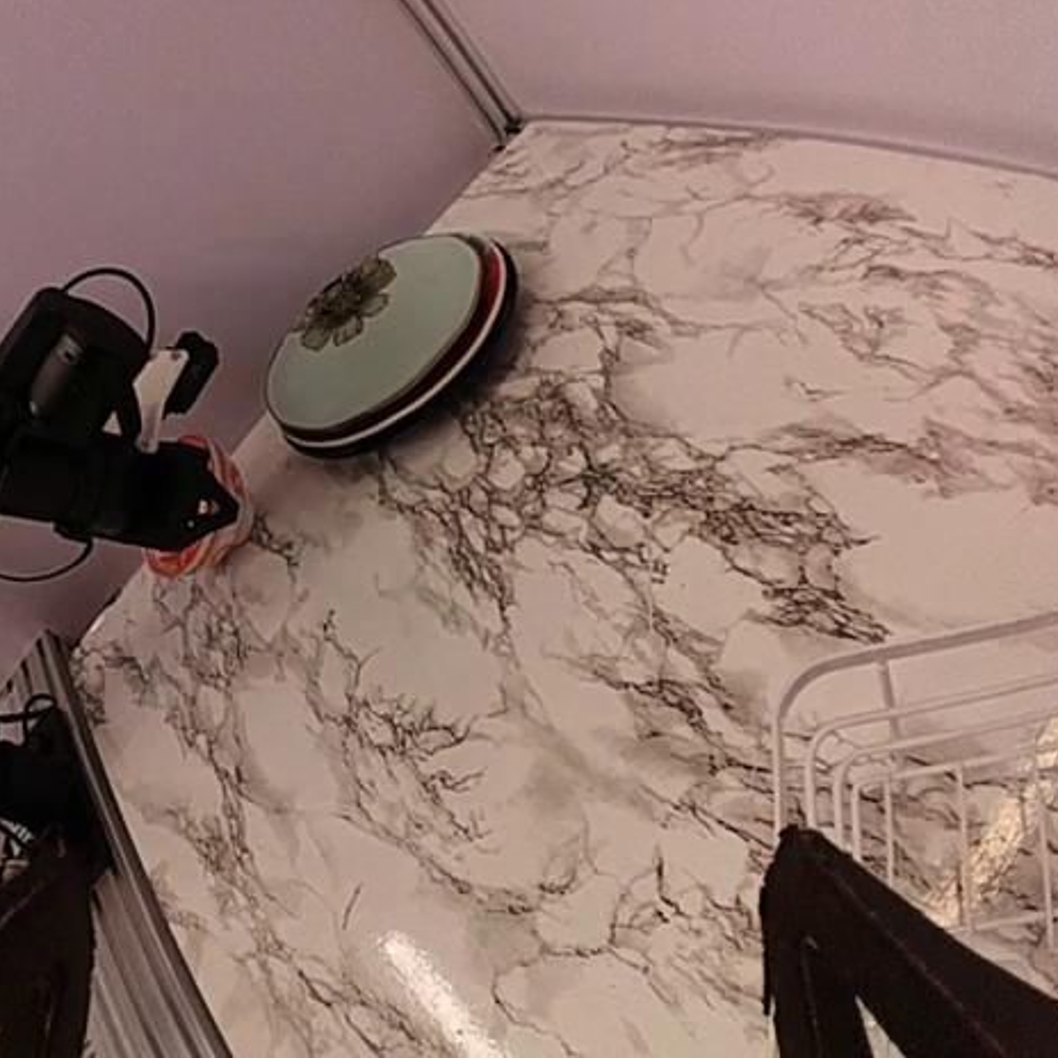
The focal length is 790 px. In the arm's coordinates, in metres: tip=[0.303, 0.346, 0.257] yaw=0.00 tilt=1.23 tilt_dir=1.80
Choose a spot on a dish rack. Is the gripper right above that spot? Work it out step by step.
Dish rack: pixel (983, 762)
Spot straight below the gripper: (762, 974)
Error right in the picture ≈ 0.107 m
Error up in the picture ≈ 0.057 m
Picture right, in the arm's axes = (cos(yaw), sin(yaw)) = (cos(0.00), sin(0.00)) = (1.000, 0.000)
Picture up, in the arm's axes = (-sin(yaw), cos(yaw)) = (0.000, 1.000)
Move = error right × picture right + error up × picture up = 0.107 × (1.000, 0.000) + 0.057 × (0.000, 1.000) = (0.107, 0.057) m
Goal = tip + move = (0.303, 0.346) + (0.107, 0.057) = (0.410, 0.403) m
Distance to move = √(0.107² + 0.057²) = 0.121 m
Lined up (within 0.02 m)? 0.121 ≥ 0.02, so no
